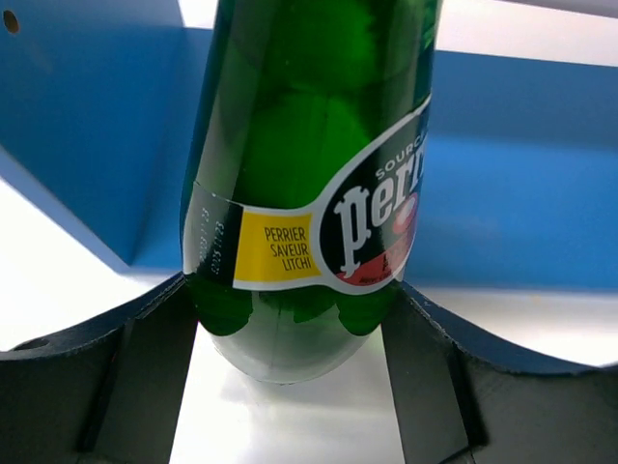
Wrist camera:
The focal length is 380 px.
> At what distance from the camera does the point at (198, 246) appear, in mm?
100 mm.
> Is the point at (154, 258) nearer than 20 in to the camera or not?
Yep.
